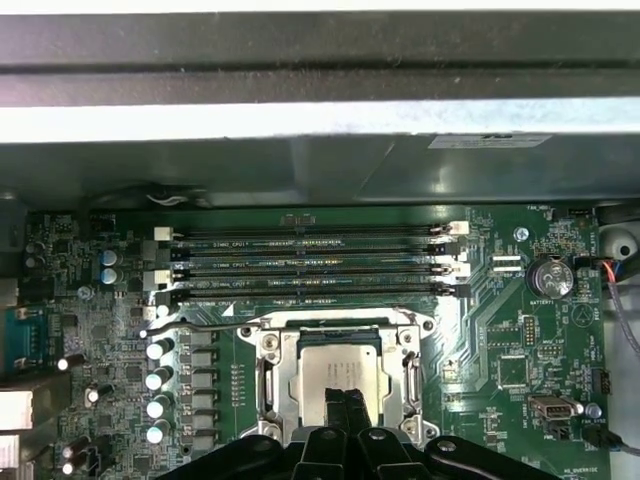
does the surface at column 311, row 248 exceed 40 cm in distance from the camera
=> Nope.
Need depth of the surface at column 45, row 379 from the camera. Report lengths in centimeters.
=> Looks like 18.4 cm.
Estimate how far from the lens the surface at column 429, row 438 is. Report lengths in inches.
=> Depth: 8.0 in.
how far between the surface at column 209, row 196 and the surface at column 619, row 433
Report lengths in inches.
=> roughly 10.3 in
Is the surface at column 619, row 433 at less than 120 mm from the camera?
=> Nope.
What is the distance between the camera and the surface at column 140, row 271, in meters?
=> 0.203 m from the camera.
